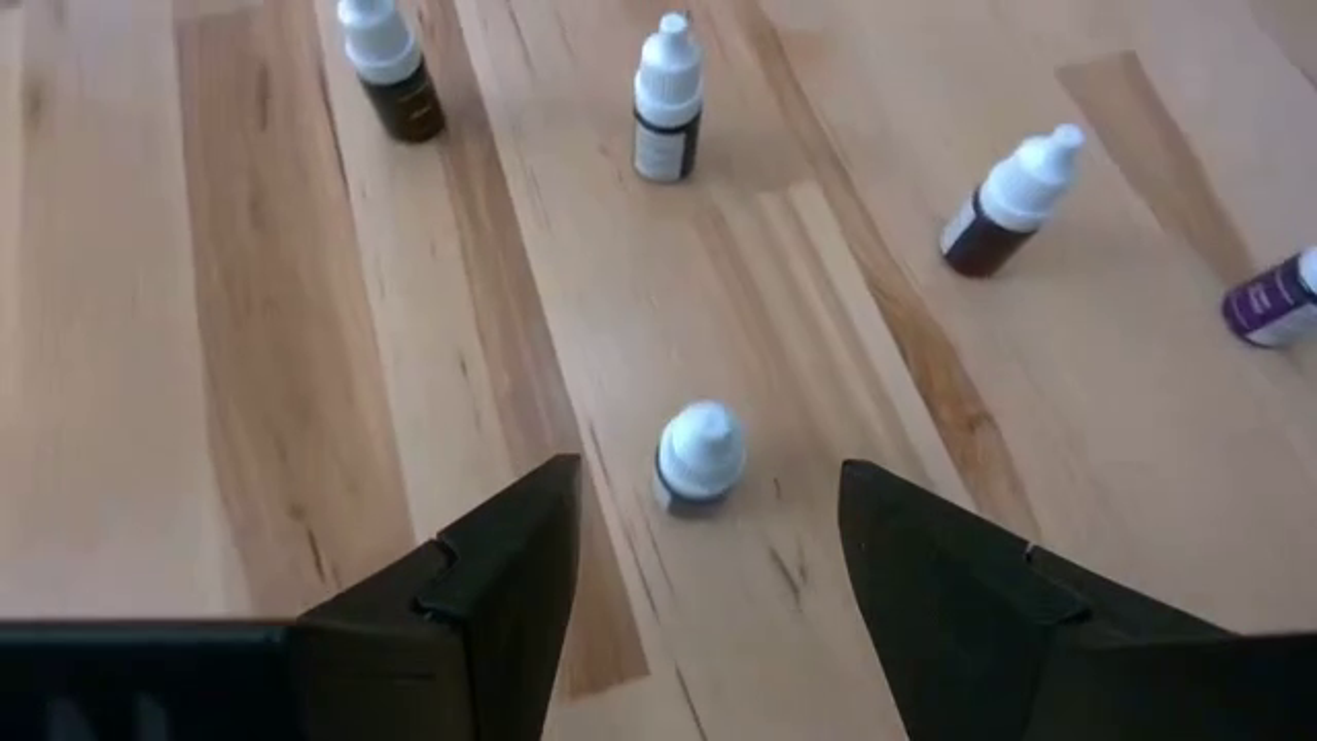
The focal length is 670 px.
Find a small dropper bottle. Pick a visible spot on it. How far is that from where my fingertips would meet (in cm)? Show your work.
Where the fingertips would meet: at (725, 493), depth ≈ 11.0 cm
Small dropper bottle: at (385, 60), depth ≈ 17.1 cm
Forward = object depth - fingertip depth = 17.1 - 11.0 = 6.1 cm
Right of the fingertips ≈ -8.2 cm
Down from the fingertips ≈ -10.1 cm
Straight-line distance = sqrt(forward^2 + right^2 + down^2) = sqrt(6.1^2 + (-8.2)^2 + (-10.1)^2) = 14.4 cm
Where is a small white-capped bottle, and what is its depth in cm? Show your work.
Pixel: (669, 75)
Edges: (634, 97), (702, 97)
Span in the image = 702 - 634 = 68 px
Physical span ≈ 1.7 cm
Distance from the camera = focal length * physical span / span in the image = 670 * 1.7 / 68 = 16.8 cm
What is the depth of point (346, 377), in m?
0.168
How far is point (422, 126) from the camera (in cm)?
19.1
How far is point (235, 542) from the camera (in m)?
0.152
